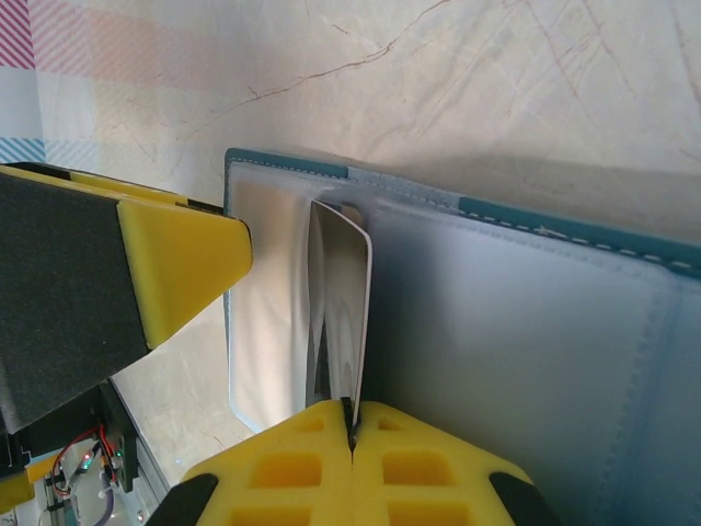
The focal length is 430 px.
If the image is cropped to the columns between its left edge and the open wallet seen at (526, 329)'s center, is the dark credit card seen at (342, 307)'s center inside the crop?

Yes

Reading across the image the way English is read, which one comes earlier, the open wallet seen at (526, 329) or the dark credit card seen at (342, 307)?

The dark credit card

